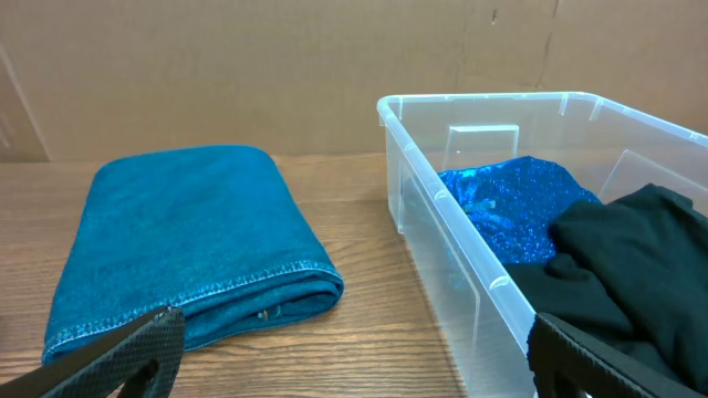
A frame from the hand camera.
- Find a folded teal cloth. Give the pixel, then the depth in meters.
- (189, 237), 0.313 m
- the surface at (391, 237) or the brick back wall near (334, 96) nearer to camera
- The camera can't see the brick back wall from here.
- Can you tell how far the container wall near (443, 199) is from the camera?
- Roughly 0.226 m from the viewpoint.
